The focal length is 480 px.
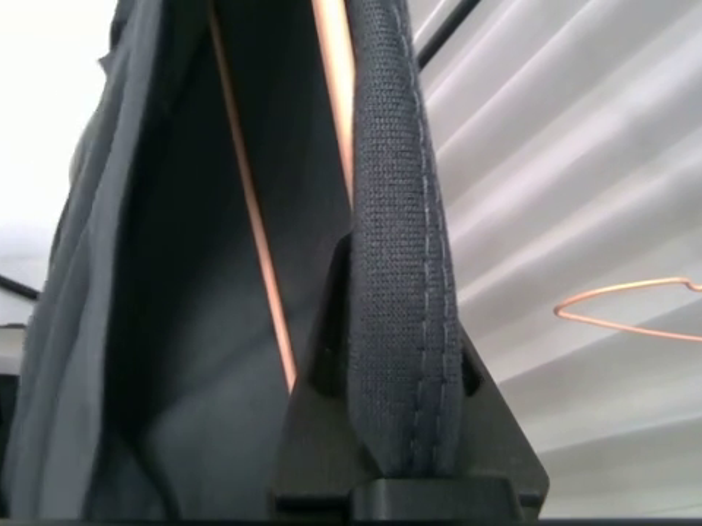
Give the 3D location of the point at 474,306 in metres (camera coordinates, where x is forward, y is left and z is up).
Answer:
(1.367, -0.350, -0.123)

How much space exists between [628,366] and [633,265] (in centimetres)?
22.2

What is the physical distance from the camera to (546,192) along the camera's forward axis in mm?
1191

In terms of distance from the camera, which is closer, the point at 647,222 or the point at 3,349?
the point at 3,349

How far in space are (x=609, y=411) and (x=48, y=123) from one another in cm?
151.9

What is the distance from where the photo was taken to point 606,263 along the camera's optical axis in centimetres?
107.8

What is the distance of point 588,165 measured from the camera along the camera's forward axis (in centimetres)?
110.2

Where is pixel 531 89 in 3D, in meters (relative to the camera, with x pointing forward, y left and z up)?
(1.198, -0.450, 0.435)

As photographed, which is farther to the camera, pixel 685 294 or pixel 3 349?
pixel 685 294

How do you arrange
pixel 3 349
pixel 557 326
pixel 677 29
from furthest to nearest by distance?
pixel 557 326, pixel 677 29, pixel 3 349

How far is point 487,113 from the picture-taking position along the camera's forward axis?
1.29 metres

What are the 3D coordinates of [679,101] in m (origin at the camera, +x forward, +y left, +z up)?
(0.947, -0.646, 0.319)

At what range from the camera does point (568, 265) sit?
115.0cm

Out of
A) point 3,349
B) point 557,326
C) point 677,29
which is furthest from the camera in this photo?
point 557,326

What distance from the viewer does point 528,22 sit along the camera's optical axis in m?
1.19

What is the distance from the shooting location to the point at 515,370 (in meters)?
1.28

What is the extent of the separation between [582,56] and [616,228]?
403 mm

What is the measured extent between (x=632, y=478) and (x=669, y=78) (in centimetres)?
83.9

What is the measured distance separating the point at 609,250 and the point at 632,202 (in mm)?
115

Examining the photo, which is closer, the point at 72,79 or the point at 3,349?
the point at 3,349

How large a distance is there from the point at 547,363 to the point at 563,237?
0.32 metres

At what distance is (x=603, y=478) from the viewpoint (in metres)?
1.08

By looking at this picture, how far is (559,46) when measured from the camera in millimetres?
1129
